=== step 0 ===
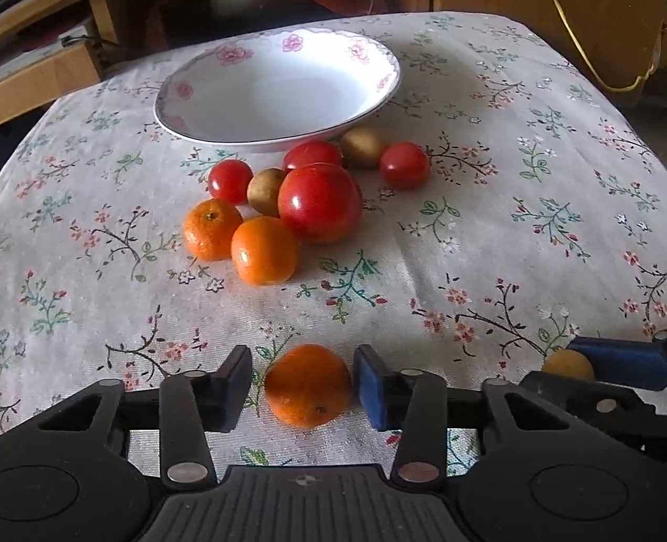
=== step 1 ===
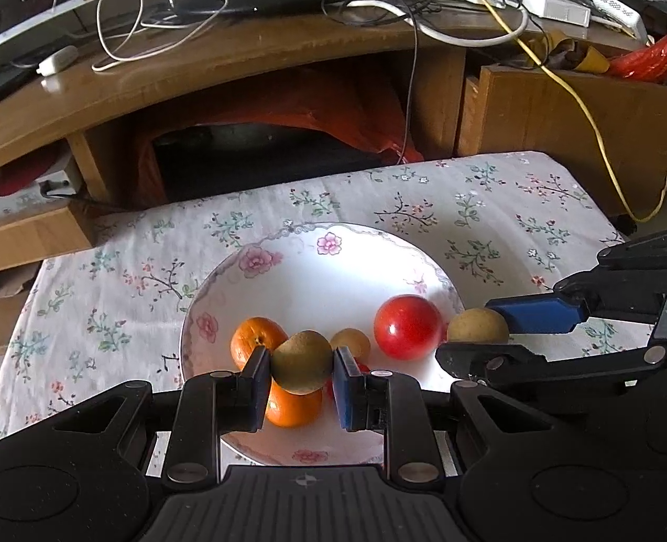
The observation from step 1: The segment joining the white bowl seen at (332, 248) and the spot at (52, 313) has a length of 24.6 centimeters.
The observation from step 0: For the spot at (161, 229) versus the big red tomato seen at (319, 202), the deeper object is the spot at (161, 229).
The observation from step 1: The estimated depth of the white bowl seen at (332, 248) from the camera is 28.8 centimeters.
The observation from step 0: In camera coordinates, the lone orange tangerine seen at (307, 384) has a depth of 12.6 centimeters.
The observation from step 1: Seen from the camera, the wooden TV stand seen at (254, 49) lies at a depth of 28.7 centimeters.
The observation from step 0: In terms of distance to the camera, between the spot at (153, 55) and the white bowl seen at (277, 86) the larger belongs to the spot at (153, 55).
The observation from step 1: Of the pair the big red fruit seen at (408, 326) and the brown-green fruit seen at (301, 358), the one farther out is the big red fruit.
